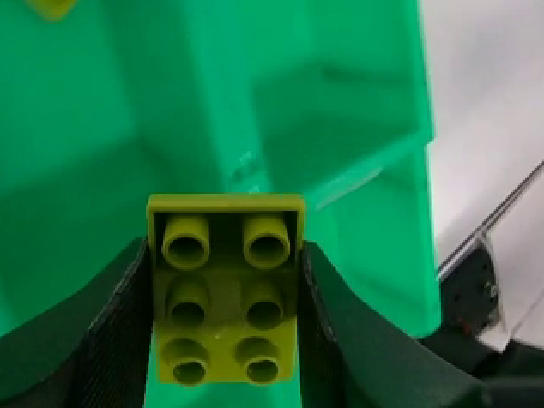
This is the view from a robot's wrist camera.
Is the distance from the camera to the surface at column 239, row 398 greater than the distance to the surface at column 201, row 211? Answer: Yes
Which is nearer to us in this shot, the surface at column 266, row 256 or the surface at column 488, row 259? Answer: The surface at column 266, row 256
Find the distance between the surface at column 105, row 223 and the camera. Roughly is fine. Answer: Approximately 32 cm
